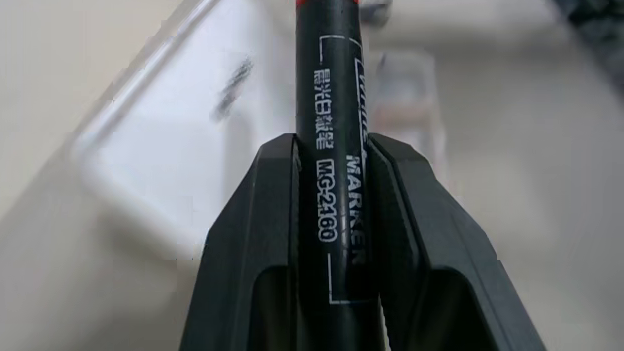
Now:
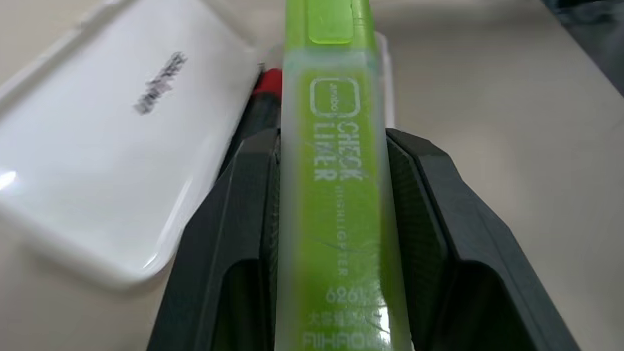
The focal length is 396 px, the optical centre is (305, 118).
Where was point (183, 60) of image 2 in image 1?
[249, 68]
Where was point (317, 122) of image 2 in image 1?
moved
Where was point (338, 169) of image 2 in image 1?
moved
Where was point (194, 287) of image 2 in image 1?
on the gripper
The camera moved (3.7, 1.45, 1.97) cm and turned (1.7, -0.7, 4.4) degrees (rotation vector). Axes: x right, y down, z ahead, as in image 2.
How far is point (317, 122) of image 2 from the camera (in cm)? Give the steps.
Same point in image 1: it moved, so can't triangulate
Depth ~ 8.4 cm
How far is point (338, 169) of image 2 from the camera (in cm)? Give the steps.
Same point in image 1: it moved, so can't triangulate
Depth ~ 7.9 cm
